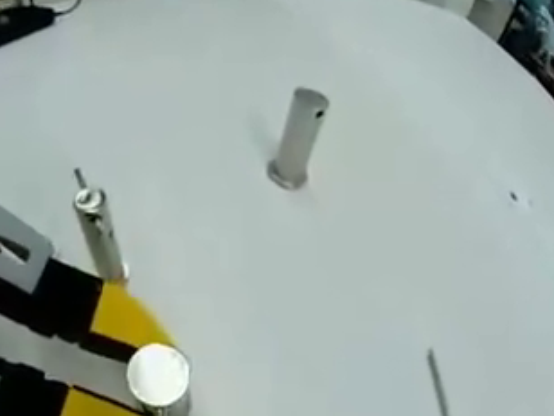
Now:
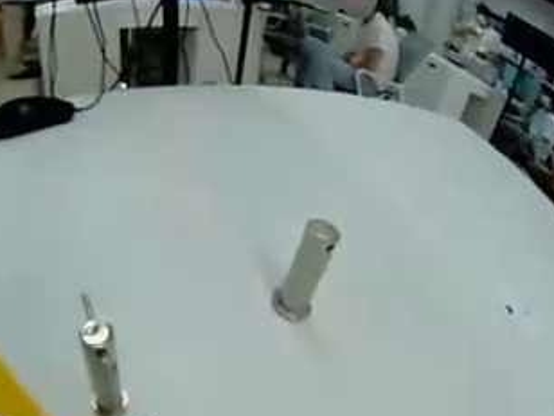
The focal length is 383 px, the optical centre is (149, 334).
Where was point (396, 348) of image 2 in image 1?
[396, 218]
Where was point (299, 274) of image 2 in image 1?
[291, 143]
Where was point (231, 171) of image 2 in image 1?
[219, 55]
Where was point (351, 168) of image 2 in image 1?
[345, 50]
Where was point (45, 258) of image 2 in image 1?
[39, 151]
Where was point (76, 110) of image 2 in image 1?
[57, 14]
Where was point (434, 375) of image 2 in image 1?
[436, 248]
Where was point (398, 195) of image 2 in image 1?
[394, 77]
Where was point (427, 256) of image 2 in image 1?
[426, 136]
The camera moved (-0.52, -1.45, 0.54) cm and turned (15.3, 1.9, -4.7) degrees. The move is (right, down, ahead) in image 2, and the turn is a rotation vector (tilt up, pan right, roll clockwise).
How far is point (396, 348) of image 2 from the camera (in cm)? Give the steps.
Same point in image 1: (396, 218)
Lens distortion: too large to triangulate
Estimated depth ≈ 21.4 cm
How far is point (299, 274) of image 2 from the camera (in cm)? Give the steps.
Same point in image 1: (291, 143)
Lens distortion: too large to triangulate
Estimated depth ≈ 20.3 cm
